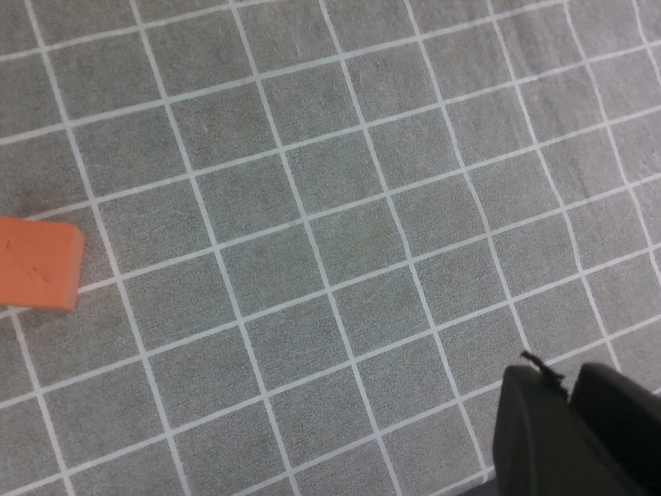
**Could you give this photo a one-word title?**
Grid

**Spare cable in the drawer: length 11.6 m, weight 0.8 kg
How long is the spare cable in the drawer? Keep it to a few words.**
11.6 m

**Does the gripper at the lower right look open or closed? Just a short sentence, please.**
The gripper looks closed, with its dark fingers close together.

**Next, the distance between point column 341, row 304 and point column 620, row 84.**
232 mm.

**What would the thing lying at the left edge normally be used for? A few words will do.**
Stacking or building, as a toy block

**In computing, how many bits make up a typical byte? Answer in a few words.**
Eight bits

